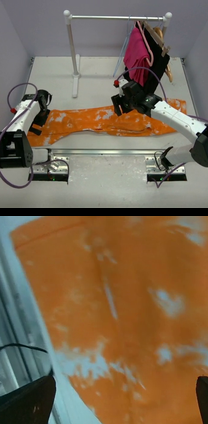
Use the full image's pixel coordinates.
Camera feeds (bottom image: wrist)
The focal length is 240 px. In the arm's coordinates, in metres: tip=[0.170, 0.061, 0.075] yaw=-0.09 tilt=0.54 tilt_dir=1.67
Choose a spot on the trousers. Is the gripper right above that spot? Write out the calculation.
Trousers: pixel (181, 327)
Spot straight below the gripper: (138, 342)
Offset right in the image ≈ 0.039 m
Offset up in the image ≈ 0.015 m
Image right, in the arm's axes = (cos(yaw), sin(yaw)) = (cos(-0.09), sin(-0.09)) = (0.996, -0.090)
Image up, in the arm's axes = (-sin(yaw), cos(yaw)) = (0.090, 0.996)
Move = offset right × image right + offset up × image up = 0.039 × (0.996, -0.090) + 0.015 × (0.090, 0.996) = (0.040, 0.011) m
Target = tip + move = (0.170, 0.061) + (0.040, 0.011) = (0.210, 0.072) m
Distance to move = √(0.040² + 0.011²) = 0.041 m
Lined up (within 0.02 m)? 0.041 ≥ 0.02, so no
